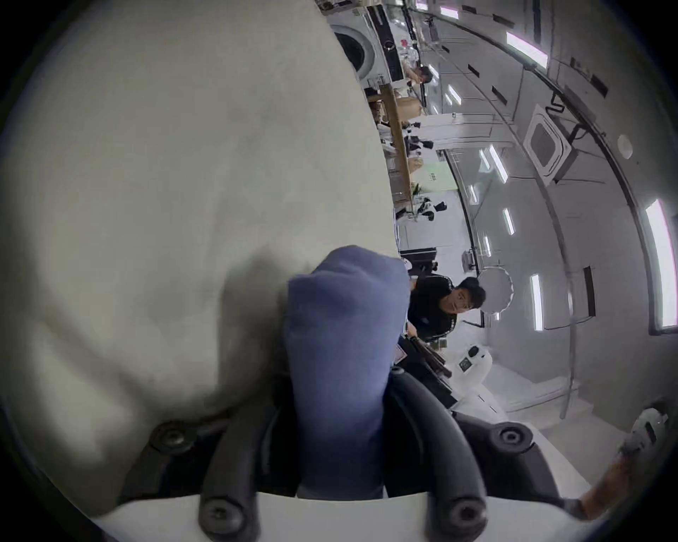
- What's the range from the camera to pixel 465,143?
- Roughly 501.5 cm.
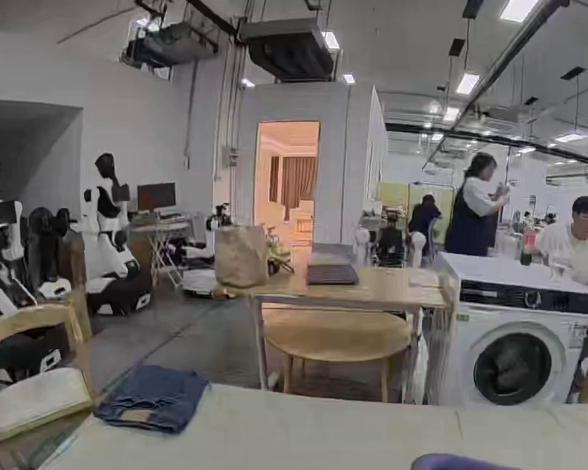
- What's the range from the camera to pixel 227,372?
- Roughly 218.3 cm.
